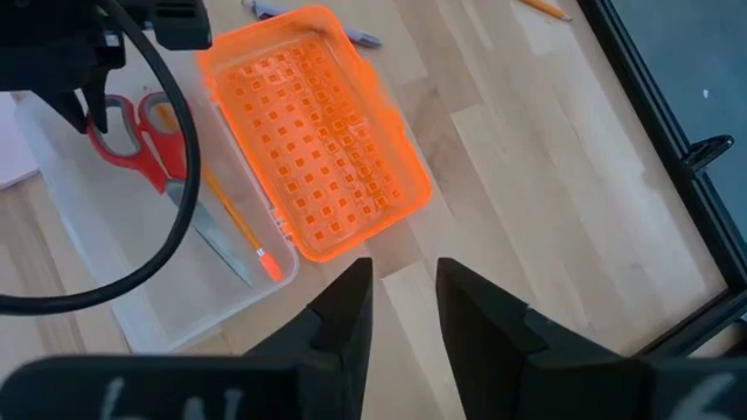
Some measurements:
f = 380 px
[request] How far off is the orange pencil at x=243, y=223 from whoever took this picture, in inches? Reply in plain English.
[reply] Its depth is about 13.2 inches.
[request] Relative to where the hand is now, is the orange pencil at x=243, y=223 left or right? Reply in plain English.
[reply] Going by the photo, left.
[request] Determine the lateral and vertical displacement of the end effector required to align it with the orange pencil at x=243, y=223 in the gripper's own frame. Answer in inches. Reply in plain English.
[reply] It's 5.0 inches to the left and 2.9 inches down in the gripper's frame.
